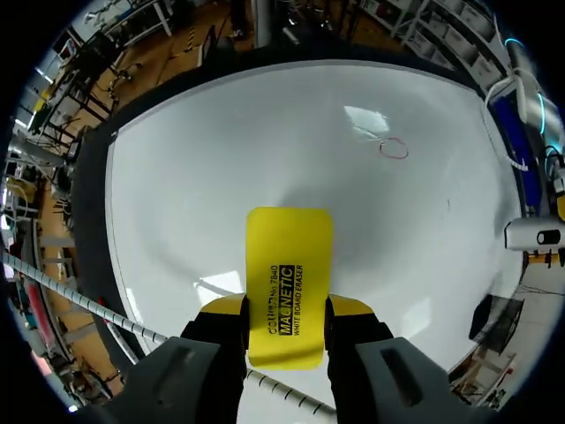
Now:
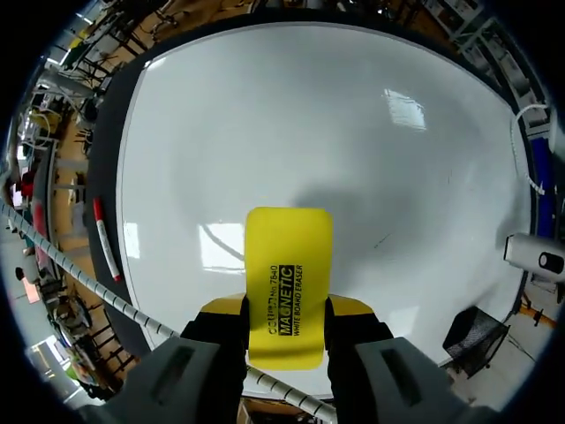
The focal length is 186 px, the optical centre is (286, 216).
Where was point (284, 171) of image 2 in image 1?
hidden
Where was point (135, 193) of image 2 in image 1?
[145, 299]
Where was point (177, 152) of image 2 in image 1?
[180, 254]
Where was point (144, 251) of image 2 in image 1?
hidden
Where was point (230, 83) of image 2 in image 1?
[218, 161]
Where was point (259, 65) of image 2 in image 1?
[244, 133]
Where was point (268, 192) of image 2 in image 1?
hidden
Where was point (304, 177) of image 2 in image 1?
hidden
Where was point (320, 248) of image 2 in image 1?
moved
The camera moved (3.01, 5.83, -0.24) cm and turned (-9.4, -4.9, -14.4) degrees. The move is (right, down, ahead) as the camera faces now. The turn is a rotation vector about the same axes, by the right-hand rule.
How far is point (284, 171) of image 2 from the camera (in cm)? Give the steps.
Match in image 1: hidden, so can't triangulate
Depth by eye ≈ 17.4 cm
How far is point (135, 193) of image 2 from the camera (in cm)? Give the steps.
Match in image 1: (145, 299)
Lens distortion: too large to triangulate
Depth by eye ≈ 18.6 cm
